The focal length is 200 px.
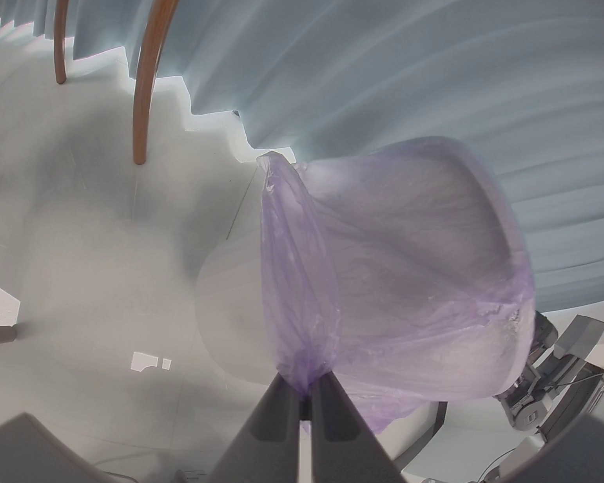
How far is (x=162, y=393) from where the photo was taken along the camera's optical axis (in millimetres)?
277

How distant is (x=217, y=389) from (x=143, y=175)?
0.493m

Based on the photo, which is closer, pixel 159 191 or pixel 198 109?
pixel 159 191

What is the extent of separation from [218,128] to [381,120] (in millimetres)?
438

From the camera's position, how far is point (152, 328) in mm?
309

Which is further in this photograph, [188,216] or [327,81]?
[188,216]

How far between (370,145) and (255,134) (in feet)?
0.979

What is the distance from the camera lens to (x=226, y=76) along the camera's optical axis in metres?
0.379

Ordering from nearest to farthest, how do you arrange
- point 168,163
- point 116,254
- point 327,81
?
point 116,254 < point 327,81 < point 168,163

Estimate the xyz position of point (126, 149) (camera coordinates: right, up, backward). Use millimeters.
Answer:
(-387, 214, -345)

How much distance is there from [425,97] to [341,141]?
235 millimetres

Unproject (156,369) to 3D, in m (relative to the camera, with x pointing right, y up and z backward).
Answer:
(-0.277, -0.239, -0.288)

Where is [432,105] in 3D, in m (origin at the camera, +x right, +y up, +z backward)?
(0.271, 0.289, -0.339)

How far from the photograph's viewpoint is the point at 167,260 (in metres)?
0.365

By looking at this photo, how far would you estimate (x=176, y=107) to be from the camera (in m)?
0.446

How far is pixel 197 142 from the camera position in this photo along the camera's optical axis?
0.471 m

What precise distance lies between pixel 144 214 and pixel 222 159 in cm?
25.4

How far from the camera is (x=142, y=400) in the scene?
0.247 metres

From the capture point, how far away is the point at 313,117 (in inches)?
19.31

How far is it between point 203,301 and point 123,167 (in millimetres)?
344

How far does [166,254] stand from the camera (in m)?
0.367

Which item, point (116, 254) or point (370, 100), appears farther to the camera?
point (370, 100)

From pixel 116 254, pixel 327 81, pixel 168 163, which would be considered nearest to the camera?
pixel 116 254
